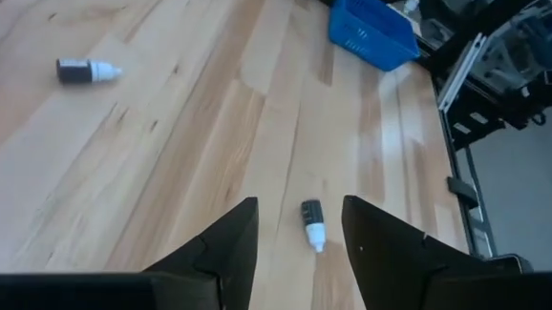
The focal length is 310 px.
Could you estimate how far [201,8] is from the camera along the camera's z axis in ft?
1.301

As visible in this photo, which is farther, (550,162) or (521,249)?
(550,162)

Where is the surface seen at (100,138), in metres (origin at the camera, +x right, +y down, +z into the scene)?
(-0.144, -0.013, 0.252)

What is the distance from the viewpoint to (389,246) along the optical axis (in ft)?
0.238

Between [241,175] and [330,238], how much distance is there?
110mm

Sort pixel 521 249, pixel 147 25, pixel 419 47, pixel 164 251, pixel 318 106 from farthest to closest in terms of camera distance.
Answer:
pixel 521 249
pixel 419 47
pixel 318 106
pixel 147 25
pixel 164 251

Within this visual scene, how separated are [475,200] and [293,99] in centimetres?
31.2

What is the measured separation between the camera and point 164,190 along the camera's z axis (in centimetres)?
25.6

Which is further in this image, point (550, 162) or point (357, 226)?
point (550, 162)

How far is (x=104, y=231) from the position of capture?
220 mm

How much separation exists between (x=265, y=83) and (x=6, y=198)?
0.271 metres

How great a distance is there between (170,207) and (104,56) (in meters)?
0.163

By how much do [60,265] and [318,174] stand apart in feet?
0.802

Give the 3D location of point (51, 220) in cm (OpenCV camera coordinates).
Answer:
(-15.3, 4.5, 20.8)

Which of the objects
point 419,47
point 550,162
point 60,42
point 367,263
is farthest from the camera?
point 550,162

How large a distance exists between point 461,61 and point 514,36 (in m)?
3.949

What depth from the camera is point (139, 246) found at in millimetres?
226

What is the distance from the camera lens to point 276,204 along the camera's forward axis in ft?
0.988

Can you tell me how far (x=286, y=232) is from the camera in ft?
0.954

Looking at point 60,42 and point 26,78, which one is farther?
point 60,42

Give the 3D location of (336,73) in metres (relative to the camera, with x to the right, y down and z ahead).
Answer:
(0.092, -0.123, 0.468)

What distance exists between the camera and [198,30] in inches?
14.68

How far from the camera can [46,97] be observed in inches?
9.75
